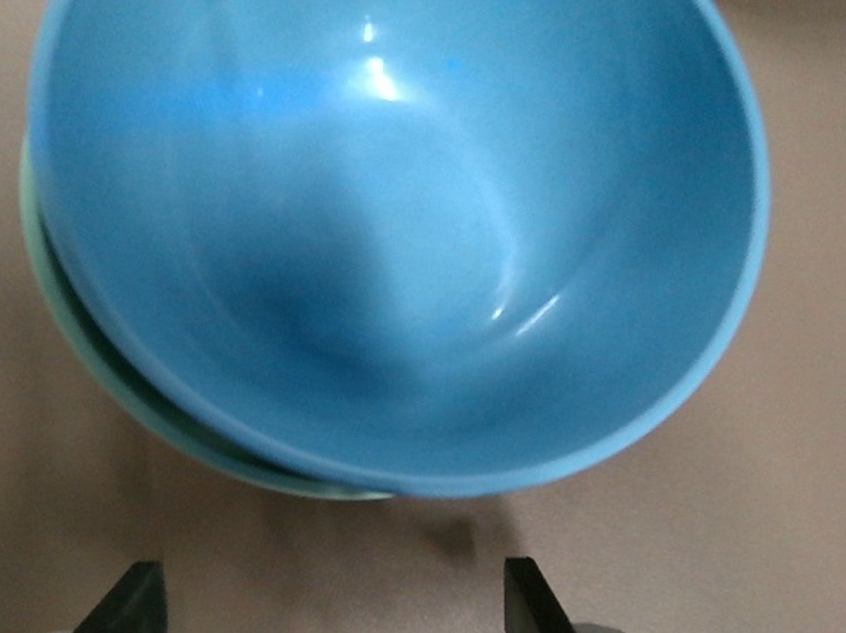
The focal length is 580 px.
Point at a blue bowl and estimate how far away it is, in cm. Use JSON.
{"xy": [428, 248], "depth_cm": 18.2}
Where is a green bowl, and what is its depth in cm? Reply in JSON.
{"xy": [115, 374], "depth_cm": 13.4}
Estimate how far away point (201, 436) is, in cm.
13.5
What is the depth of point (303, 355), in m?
0.170
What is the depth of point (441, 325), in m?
0.176
